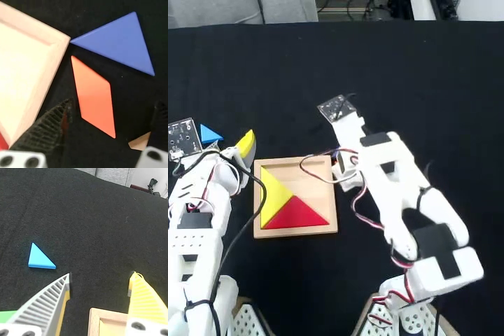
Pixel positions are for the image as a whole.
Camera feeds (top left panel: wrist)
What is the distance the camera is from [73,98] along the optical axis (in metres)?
0.13

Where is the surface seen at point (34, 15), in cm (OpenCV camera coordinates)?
(-3.5, -4.8, 11.2)

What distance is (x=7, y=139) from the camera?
141 millimetres

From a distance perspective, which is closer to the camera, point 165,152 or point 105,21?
point 165,152

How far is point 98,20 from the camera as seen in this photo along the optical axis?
0.373 feet

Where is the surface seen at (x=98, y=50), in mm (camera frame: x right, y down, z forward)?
(10, -24, 112)

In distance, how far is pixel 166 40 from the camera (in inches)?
4.66

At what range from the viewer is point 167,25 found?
115mm

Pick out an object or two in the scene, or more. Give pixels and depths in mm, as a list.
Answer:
- dark blue triangle [120,42]: 111 mm
- orange parallelogram [93,94]: 125 mm

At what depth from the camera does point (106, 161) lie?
0.498ft

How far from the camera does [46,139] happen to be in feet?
0.28

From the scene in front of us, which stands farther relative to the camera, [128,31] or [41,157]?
[128,31]

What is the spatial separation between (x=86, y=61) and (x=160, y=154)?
0.08m

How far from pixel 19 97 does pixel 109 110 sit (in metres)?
0.07

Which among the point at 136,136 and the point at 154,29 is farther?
the point at 136,136

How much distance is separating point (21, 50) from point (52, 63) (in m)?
0.02

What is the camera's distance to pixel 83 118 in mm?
131

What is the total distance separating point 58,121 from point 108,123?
0.05 metres
